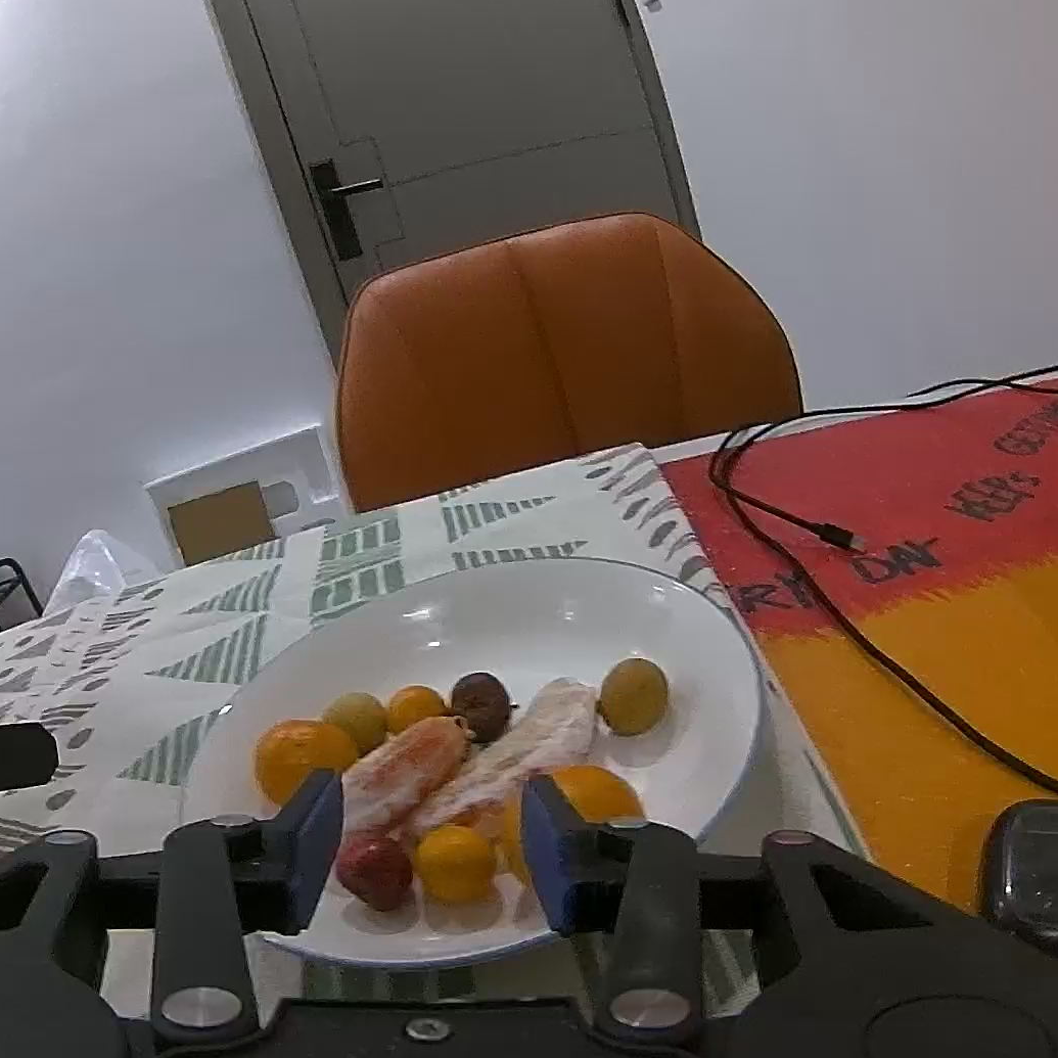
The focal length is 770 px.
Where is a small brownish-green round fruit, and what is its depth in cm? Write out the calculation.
Location: (636, 689)
Edge pixels: (633, 657), (633, 734)
Span in pixels = 734 − 657 = 77 px
Real span ≈ 2.7 cm
Distance from the camera = focal length × real span ÷ span in pixels = 770 × 2.7 ÷ 77 = 27.0 cm
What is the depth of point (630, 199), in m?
1.490
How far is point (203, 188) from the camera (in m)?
1.478
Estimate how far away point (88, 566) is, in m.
1.680
